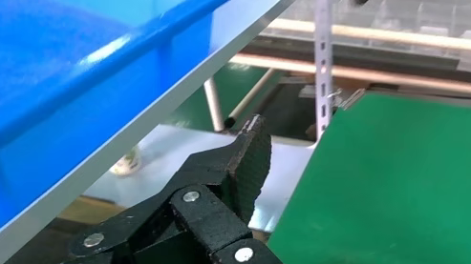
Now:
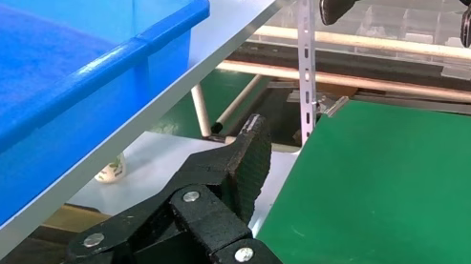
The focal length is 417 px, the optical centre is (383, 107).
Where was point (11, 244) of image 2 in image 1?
[34, 228]
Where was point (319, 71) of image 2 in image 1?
[334, 64]
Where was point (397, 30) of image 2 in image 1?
[412, 23]
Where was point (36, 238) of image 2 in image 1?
[53, 229]
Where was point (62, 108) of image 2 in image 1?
[85, 87]
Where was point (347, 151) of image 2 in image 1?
[364, 144]
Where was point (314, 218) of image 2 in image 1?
[333, 211]
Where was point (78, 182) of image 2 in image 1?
[100, 167]
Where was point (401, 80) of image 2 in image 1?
[417, 74]
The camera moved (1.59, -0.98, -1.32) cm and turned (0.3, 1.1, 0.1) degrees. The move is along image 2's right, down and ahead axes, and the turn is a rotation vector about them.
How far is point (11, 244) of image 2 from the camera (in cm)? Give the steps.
In image 1: (34, 228)
Lens distortion: small
With the camera's turn undone = (34, 228) rotated by (-0.3, -1.1, -0.1) degrees = (20, 233)
Parallax in y = 233 − 244 = -11 px
Pixels from centre = 233 − 107 = 126 px
Depth = (focal length × move down − pixels from centre × move ahead) ÷ parallax = (417 × (-0.98) − 126 × (-1.32)) ÷ (-11) = (-408.66 − (-166.32)) ÷ (-11) = -242.34 ÷ (-11) = 22.0 cm
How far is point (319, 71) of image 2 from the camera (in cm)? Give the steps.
In image 1: (334, 64)
Lens distortion: small
With the camera's turn undone = (334, 64) rotated by (-0.3, -1.1, -0.1) degrees = (326, 66)
Parallax in x = 326 − 319 = 7 px, too small to triangulate
Depth by eye ≈ 103.1 cm
